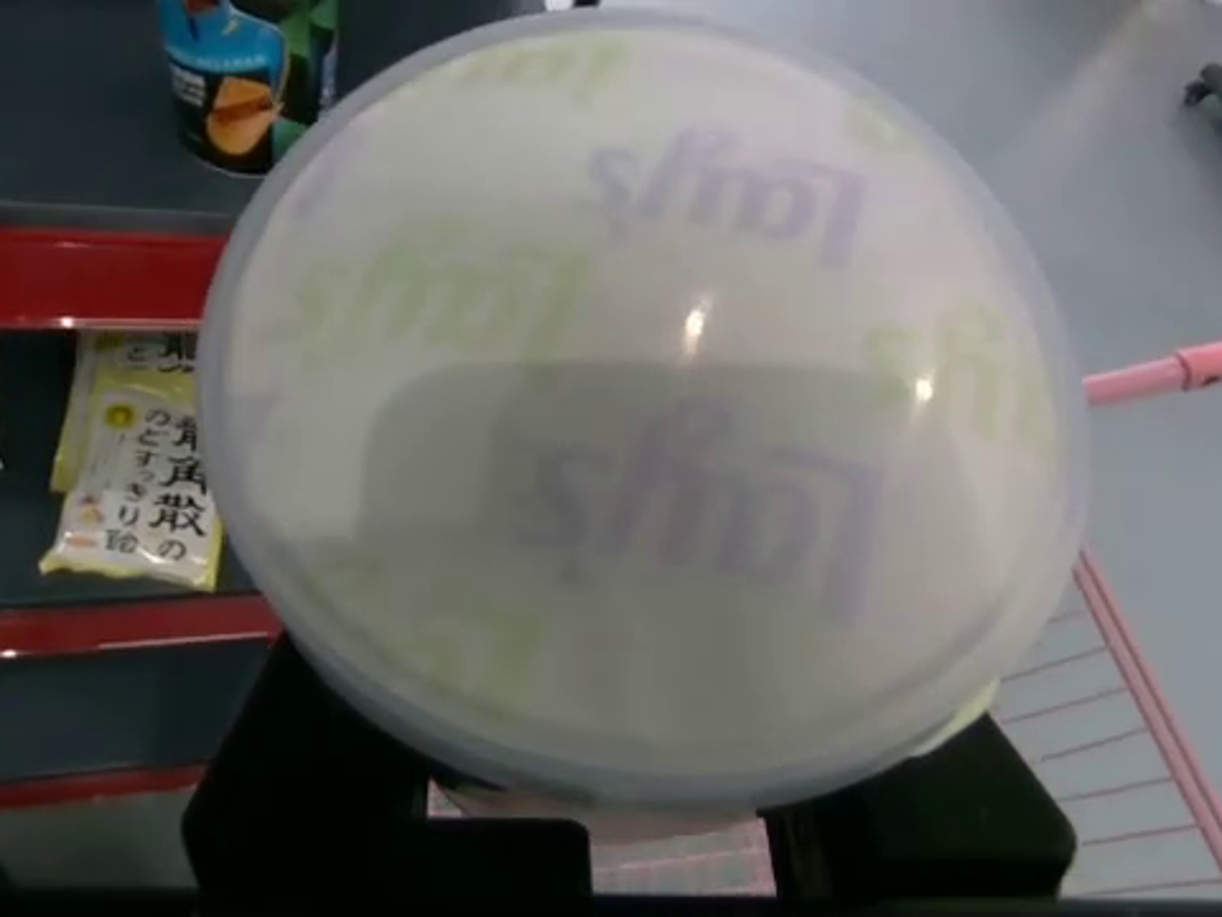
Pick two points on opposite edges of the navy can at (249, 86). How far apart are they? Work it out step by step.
Real size ≈ 5.9 cm
Edges: (171, 86), (332, 86)
Size in pixels = 332 − 171 = 161 px
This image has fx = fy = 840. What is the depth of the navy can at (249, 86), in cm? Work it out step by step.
Distance from the camera = focal length × real size ÷ size in pixels = 840 × 5.9 ÷ 161 = 30.8 cm
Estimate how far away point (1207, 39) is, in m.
2.559
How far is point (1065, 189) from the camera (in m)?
2.125
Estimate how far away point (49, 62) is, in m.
0.352
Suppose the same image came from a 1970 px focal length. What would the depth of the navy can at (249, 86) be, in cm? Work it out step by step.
Distance from the camera = focal length × real size ÷ size in pixels = 1970 × 5.9 ÷ 161 = 72.2 cm
